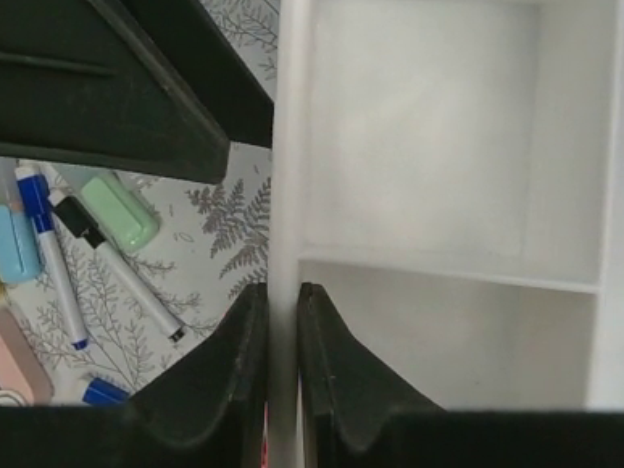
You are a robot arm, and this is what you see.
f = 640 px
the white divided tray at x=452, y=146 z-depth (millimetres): 144
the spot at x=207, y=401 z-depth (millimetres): 80
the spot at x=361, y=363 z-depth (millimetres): 95
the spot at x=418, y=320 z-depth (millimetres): 152
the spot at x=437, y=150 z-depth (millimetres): 145
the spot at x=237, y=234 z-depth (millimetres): 364
